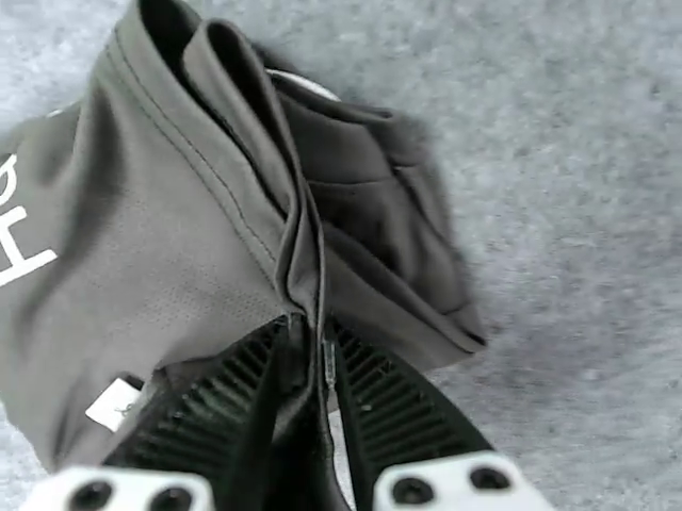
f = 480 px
Calculate the distance from the dark shirt at (x=161, y=235) to the point at (x=619, y=52).
Options: 17.8 centimeters | 36.2 centimeters
=> 17.8 centimeters
Which would the camera see as farther away: the point at (x=400, y=421) or the dark shirt at (x=161, y=235)?
Options: the dark shirt at (x=161, y=235) | the point at (x=400, y=421)
=> the dark shirt at (x=161, y=235)
I'd like the distance from the camera to the point at (x=195, y=382).
Options: 16.8 centimeters | 9.9 centimeters | 28.3 centimeters
=> 9.9 centimeters
30 centimeters: is the point at (x=619, y=52) farther than that from the camera?
Options: Yes | No
=> No
